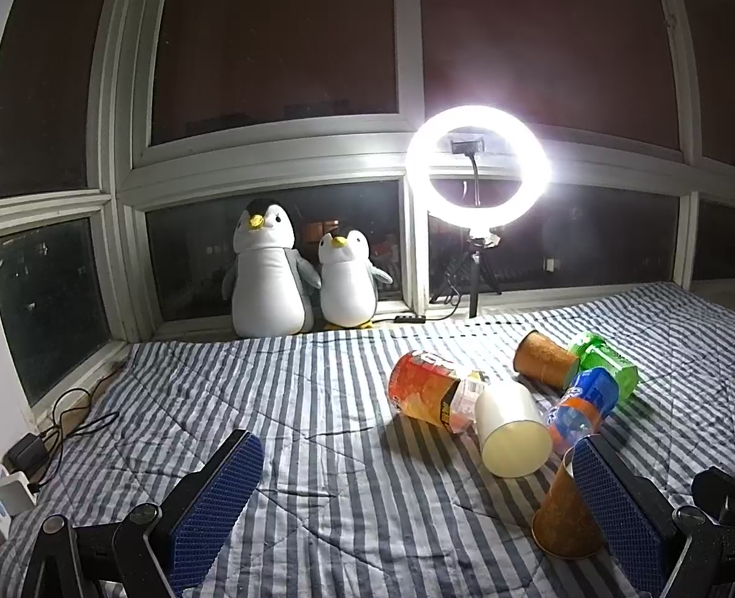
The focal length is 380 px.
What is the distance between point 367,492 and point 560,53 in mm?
1075

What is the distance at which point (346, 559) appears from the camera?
0.876 ft

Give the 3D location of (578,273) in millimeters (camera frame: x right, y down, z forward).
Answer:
(592, -79, 951)

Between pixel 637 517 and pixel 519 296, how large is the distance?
0.93 metres

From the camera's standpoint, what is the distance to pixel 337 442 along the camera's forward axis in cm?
43.6

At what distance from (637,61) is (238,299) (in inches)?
50.78

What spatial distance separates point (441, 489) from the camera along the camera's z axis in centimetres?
34.2

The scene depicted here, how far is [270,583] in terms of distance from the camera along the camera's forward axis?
0.24m

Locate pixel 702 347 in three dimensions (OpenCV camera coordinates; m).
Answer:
(0.643, 0.086, 0.514)

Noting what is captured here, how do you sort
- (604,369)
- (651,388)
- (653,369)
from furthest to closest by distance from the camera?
(653,369) → (651,388) → (604,369)

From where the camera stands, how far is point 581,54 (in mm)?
755

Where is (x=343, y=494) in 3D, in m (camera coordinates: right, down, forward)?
(-0.030, 0.198, 0.350)

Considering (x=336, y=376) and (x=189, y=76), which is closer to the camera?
(x=336, y=376)

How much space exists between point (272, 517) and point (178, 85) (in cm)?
90.6

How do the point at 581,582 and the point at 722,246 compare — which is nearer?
the point at 581,582

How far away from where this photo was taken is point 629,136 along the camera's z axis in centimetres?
82.7

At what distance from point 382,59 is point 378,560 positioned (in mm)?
905

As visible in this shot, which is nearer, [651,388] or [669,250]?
[651,388]

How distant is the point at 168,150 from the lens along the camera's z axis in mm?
748

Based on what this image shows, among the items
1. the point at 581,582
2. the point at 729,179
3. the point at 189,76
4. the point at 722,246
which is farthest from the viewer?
the point at 722,246

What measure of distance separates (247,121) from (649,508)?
90.8 centimetres

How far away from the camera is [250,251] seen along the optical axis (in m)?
0.75

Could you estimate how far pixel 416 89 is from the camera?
2.461 ft
